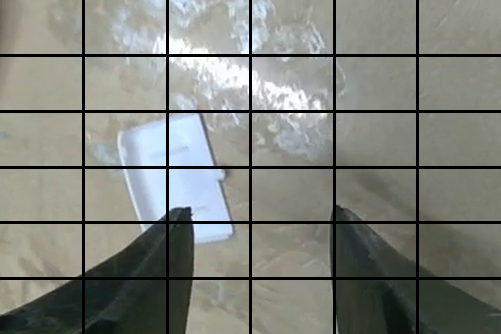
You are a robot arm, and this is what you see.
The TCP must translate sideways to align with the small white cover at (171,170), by 1.3 inches left.
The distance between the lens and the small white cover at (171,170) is 8.3 inches.
